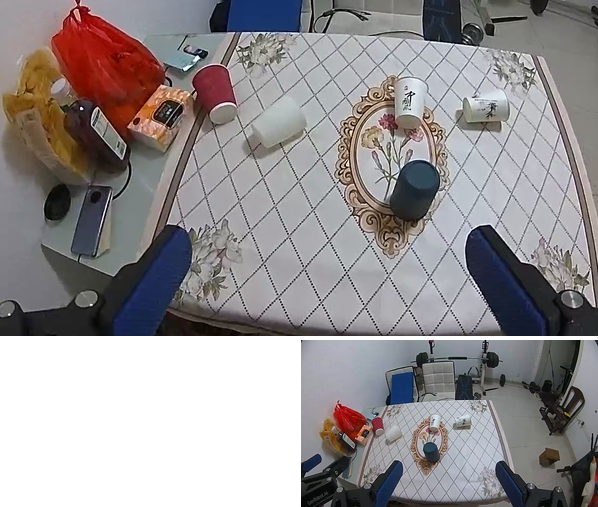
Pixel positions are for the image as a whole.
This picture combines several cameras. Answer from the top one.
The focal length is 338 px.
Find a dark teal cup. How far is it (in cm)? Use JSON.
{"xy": [413, 188], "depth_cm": 47.6}
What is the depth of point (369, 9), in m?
1.428
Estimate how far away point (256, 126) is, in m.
0.623
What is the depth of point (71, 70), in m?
0.568
